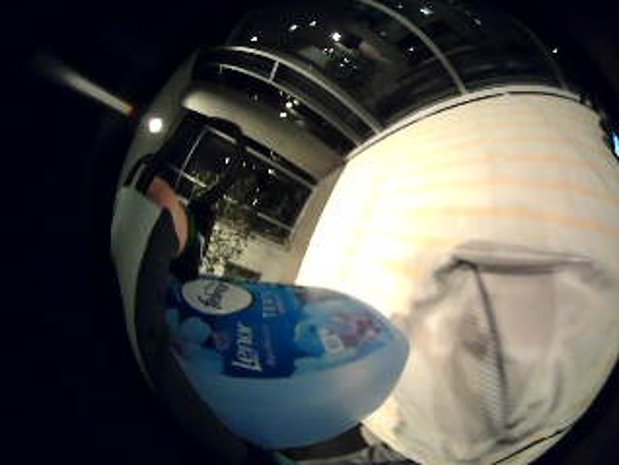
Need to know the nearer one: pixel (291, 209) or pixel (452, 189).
pixel (452, 189)

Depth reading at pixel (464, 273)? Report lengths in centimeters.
11.4 centimeters

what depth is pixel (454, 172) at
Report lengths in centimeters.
18.0 centimeters

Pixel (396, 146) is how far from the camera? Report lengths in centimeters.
41.7 centimeters

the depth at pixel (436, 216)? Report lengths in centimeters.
19.2 centimeters

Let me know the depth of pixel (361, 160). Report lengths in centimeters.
64.9 centimeters

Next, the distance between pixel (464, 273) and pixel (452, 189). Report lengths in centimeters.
16.1 centimeters

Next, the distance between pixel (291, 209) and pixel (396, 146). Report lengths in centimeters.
187.4 centimeters

